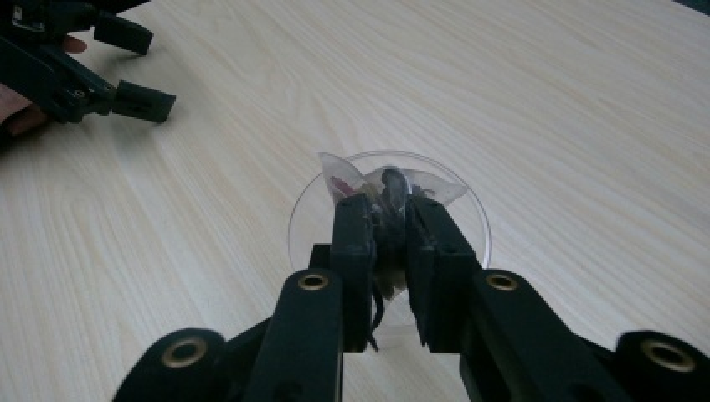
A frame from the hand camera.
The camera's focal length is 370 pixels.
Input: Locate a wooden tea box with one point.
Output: Not in this picture.
Input: Does the photo show a tea bag? Return a boolean.
Output: True
